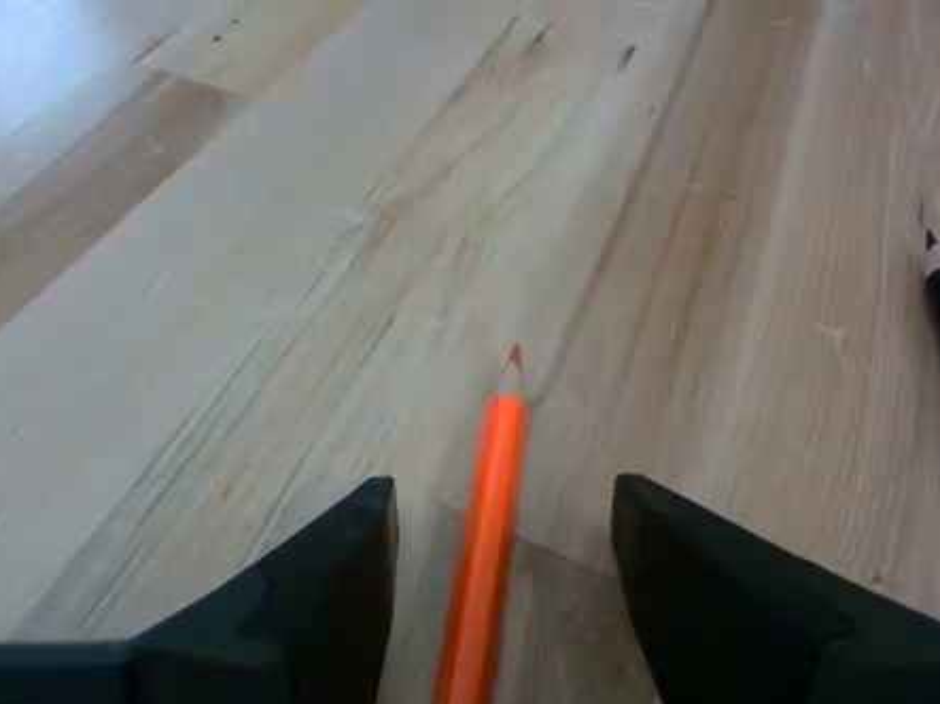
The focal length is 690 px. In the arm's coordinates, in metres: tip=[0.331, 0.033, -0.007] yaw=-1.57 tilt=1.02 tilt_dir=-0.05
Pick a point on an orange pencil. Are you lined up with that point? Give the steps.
Orange pencil: at (499, 480)
Spot straight below the gripper: (500, 509)
Gap right in the image: about 0.001 m
Gap up in the image: about 0.006 m
Image right, in the arm's axes = (cos(yaw), sin(yaw)) = (cos(-1.57), sin(-1.57)) = (0.001, -1.000)
Image up, in the arm's axes = (-sin(yaw), cos(yaw)) = (1.000, 0.001)
Move = gap right * image right + gap up * image up = 0.001 * (0.001, -1.000) + 0.006 * (1.000, 0.001) = (0.006, -0.001) m
New position = tip + move = (0.331, 0.033) + (0.006, -0.001) = (0.337, 0.032) m
Length of the move = sqrt(0.006^2 + (-0.001)^2) = 0.006 m
Lined up (within 0.02 m)? 0.006 < 0.02, so yes
